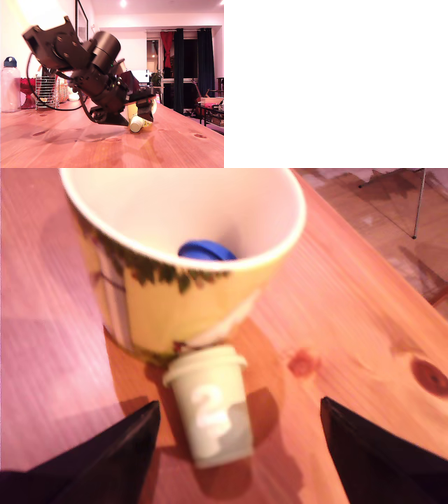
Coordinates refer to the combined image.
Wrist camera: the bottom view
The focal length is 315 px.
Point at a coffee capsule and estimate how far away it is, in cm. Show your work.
Pixel: (210, 410)
Opposite edges: (198, 349), (229, 462)
Apparent size = sqrt((229 - 198)^2 + (462 - 349)^2) = 117 px
Physical size: about 4.4 cm
Depth = focal length * physical size / apparent size = 315 * 4.4 / 117 = 11.8 cm
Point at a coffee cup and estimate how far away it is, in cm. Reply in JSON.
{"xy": [175, 287], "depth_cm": 9.4}
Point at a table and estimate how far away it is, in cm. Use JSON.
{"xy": [365, 316], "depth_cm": 20.3}
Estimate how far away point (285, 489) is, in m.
0.138
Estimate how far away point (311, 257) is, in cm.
22.0
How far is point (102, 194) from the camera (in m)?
0.121
